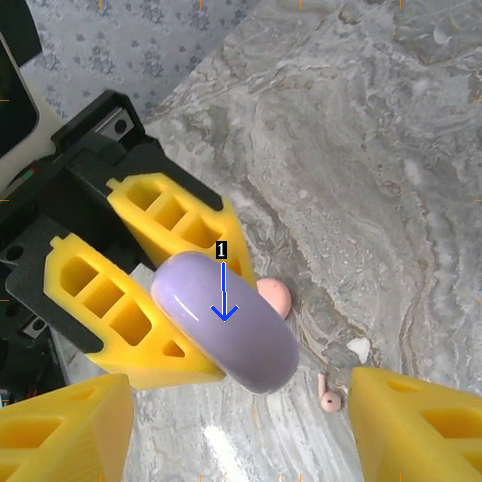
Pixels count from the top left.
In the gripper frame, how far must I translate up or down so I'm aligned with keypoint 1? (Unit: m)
0.011 metres up
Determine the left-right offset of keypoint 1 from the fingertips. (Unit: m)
0.004 metres left
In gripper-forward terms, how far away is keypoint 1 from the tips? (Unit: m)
0.012 metres
